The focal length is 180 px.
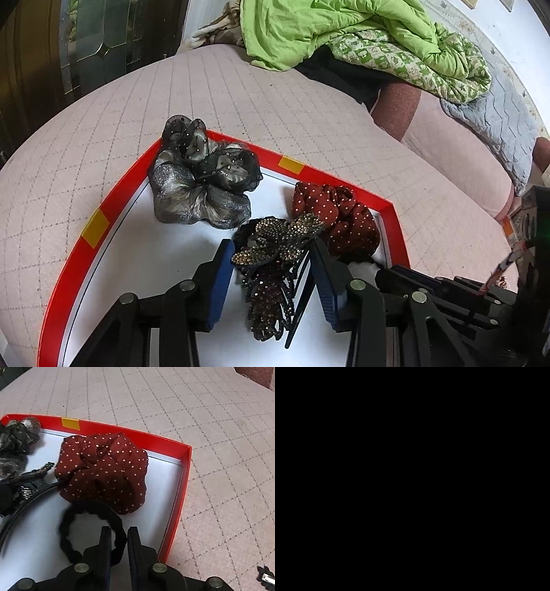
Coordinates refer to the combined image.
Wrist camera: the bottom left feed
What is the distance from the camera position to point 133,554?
8.9cm

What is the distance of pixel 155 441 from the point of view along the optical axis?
0.175 meters

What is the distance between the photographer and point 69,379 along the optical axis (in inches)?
12.34

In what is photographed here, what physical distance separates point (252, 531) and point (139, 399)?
225mm

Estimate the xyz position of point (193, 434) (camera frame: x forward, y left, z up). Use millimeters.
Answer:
(214, -69, 54)

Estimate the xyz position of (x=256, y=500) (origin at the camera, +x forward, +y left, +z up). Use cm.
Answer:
(16.5, -12.8, -2.1)

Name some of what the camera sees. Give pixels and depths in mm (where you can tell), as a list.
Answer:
- pink quilted bed (239, 427): 226 mm
- black hair tie (88, 532)

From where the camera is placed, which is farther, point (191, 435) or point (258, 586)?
point (191, 435)

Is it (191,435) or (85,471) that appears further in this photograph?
(191,435)

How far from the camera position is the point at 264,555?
0.133 m

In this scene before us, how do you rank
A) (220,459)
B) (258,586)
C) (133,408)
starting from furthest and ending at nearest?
(133,408) → (220,459) → (258,586)

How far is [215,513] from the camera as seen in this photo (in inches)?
6.27

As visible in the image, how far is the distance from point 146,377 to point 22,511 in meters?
0.289

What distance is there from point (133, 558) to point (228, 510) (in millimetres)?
117

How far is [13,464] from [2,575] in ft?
0.370

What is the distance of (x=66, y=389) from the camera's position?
290 mm

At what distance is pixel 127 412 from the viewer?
9.42 inches

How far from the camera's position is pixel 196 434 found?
214mm
